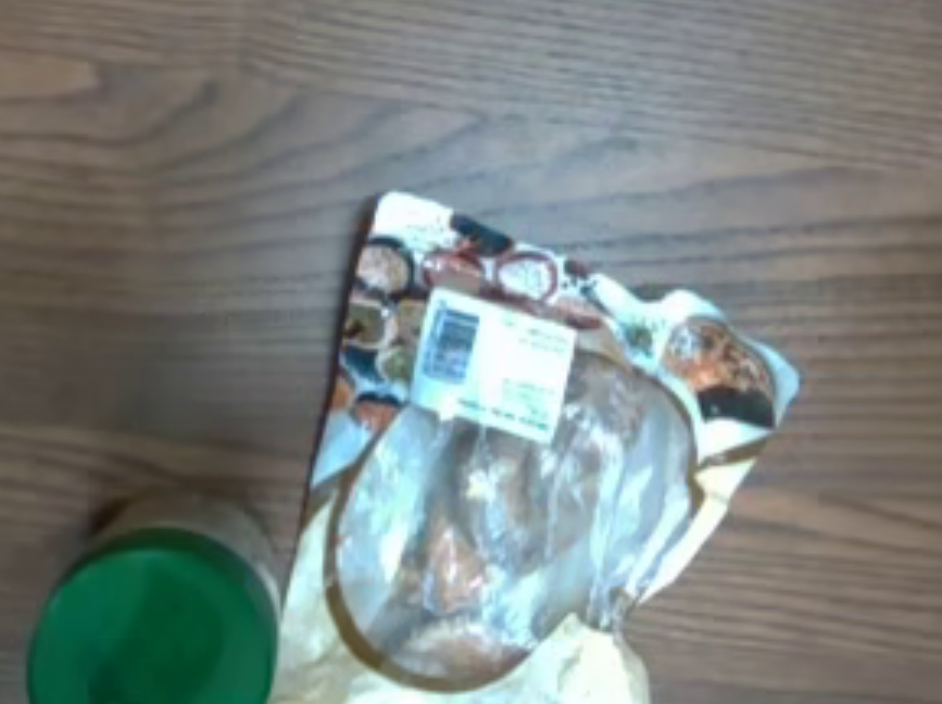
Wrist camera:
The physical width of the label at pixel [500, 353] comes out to 1.9in.
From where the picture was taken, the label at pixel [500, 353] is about 13.4in away.
